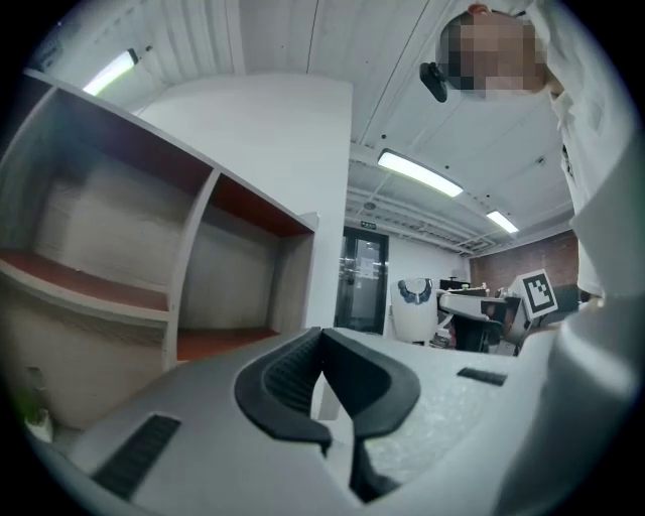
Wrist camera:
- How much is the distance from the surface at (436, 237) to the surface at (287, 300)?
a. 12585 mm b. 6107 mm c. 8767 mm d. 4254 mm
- d. 4254 mm
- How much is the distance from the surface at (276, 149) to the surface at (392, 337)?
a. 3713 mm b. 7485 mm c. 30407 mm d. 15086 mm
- a. 3713 mm
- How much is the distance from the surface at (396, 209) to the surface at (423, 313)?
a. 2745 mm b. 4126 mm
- a. 2745 mm
